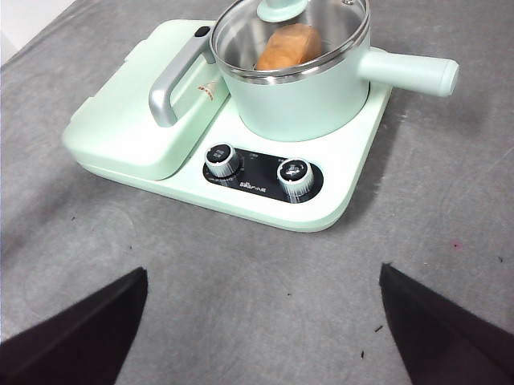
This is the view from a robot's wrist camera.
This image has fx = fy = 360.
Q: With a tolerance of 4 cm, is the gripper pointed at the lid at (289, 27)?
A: No.
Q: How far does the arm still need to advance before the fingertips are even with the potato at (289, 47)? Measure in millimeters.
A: 266 mm.
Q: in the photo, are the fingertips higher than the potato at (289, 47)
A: No.
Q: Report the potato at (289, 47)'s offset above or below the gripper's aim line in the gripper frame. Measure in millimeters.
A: Up 75 mm.
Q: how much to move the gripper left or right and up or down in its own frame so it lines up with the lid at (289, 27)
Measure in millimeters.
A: Right 25 mm; up 93 mm.
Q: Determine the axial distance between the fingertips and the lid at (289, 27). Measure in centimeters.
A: 29.0 cm.
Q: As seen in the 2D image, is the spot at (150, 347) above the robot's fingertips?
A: No.
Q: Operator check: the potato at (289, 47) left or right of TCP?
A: Right.
